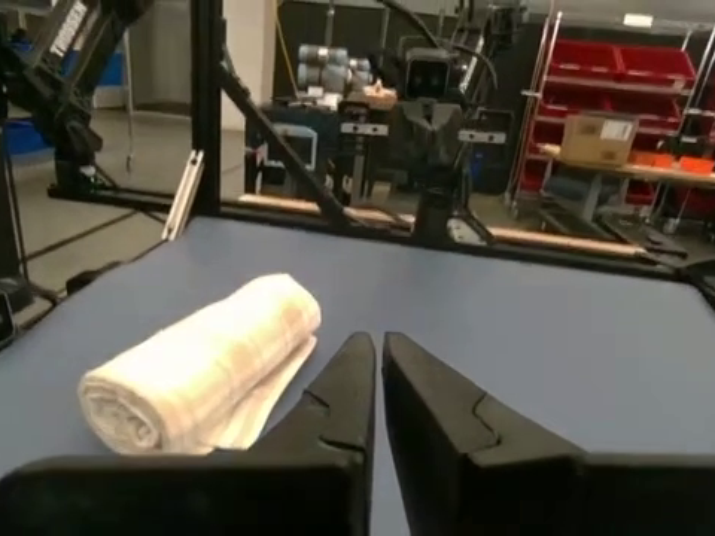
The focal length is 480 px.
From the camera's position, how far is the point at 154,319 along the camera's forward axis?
0.449 metres

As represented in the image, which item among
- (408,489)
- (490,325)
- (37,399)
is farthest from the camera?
(490,325)

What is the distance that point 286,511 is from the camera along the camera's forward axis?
1.43 inches

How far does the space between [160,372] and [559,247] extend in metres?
0.650

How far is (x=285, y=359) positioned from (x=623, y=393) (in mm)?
293

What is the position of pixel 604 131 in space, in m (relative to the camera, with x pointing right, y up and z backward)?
(1.241, 0.689, -2.509)

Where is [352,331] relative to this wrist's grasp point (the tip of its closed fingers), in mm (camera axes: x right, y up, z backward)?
(-10, -43, -367)

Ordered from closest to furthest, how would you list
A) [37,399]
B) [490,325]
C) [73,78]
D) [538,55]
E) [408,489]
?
1. [408,489]
2. [37,399]
3. [490,325]
4. [73,78]
5. [538,55]

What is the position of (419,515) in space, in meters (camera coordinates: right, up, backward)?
(0.010, -0.040, -0.078)

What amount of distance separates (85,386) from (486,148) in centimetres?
43.9

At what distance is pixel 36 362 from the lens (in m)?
0.367

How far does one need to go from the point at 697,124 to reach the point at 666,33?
34.34 inches

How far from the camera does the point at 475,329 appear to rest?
505 mm

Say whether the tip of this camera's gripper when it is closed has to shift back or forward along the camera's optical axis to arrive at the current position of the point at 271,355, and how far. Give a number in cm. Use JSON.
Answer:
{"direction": "forward", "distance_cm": 25.2}

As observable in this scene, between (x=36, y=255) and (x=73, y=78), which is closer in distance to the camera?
(x=73, y=78)

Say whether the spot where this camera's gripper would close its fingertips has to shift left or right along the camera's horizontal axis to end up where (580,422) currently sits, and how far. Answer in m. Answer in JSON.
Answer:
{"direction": "right", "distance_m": 0.169}

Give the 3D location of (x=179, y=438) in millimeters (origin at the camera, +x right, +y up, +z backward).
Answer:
(-103, -99, -273)

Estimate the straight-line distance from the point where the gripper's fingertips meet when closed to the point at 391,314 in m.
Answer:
0.409

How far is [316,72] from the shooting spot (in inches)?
108.43

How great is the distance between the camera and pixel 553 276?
2.218 ft

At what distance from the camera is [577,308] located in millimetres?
582

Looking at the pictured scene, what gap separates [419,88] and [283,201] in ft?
1.296

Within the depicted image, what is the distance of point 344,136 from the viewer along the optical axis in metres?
0.530

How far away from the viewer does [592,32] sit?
12.672 feet

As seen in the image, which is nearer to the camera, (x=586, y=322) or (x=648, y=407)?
(x=648, y=407)

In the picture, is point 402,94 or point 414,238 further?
point 414,238

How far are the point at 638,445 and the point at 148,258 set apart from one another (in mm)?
531
